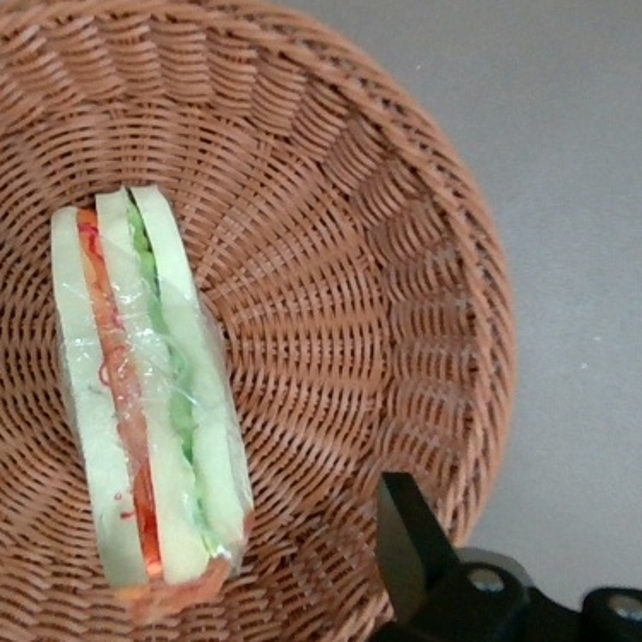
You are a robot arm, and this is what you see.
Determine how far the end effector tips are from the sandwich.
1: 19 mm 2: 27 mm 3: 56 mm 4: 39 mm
3
